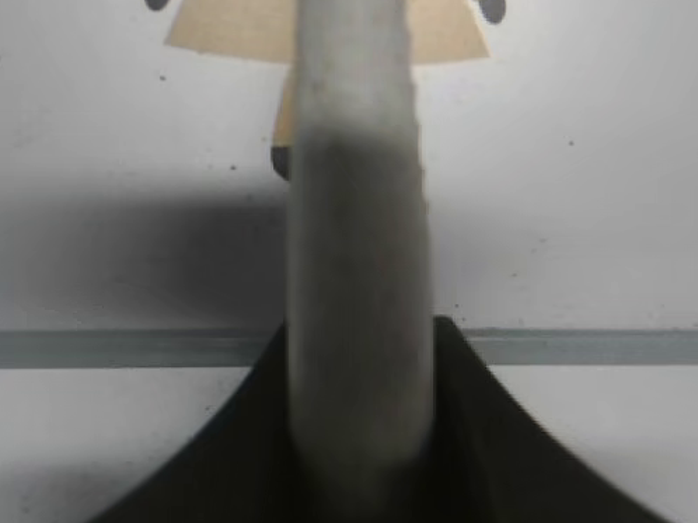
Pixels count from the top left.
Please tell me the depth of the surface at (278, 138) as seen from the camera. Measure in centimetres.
13.4 centimetres
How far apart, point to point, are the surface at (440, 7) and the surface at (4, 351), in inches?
4.4 inches
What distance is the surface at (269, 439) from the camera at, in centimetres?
8.3 centimetres
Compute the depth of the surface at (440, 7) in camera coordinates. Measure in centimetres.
12.8 centimetres
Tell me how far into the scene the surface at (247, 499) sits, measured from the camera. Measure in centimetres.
7.1 centimetres
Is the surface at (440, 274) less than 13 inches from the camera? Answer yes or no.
Yes
